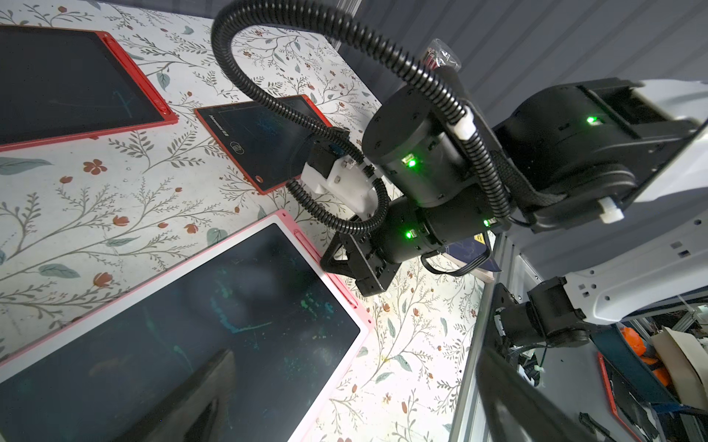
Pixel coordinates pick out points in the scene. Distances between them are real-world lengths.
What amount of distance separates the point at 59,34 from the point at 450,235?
466mm

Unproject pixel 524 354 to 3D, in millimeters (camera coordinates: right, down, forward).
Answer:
(320, 237, 465)

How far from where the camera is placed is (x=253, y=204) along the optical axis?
31.4 cm

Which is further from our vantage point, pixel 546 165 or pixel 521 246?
pixel 521 246

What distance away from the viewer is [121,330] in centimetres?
19.4

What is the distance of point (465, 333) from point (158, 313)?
0.42 meters

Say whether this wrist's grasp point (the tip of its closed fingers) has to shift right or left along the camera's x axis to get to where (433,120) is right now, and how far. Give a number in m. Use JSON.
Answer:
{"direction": "right", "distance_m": 0.042}

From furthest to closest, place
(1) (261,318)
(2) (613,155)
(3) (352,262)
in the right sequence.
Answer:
(1) (261,318) > (3) (352,262) > (2) (613,155)

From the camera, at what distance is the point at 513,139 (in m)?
0.18

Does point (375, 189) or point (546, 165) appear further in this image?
point (375, 189)

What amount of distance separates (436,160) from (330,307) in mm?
217

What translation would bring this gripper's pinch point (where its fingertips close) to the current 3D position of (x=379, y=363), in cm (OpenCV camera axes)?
(3.1, 11.3, 20.6)

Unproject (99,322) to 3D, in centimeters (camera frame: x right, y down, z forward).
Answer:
(-19.5, 7.4, 19.0)

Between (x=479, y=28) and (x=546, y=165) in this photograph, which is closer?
(x=546, y=165)

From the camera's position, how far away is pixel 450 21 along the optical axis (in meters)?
0.58

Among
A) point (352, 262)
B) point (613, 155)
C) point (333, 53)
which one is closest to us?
point (613, 155)

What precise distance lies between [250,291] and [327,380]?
0.12 m

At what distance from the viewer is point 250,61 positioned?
454mm

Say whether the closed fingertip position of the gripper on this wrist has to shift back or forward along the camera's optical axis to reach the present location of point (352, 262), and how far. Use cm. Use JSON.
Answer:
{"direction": "forward", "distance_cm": 12.8}

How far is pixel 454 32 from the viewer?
584 millimetres

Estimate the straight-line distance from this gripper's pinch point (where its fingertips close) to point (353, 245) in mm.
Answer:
124

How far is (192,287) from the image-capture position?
0.765ft

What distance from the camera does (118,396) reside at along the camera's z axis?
6.97 inches

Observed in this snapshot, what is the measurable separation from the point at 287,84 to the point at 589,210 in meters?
0.49

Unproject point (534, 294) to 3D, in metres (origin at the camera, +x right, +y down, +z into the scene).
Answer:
(0.294, 0.114, 0.404)

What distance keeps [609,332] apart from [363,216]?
31.37 inches

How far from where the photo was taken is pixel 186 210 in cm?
26.6
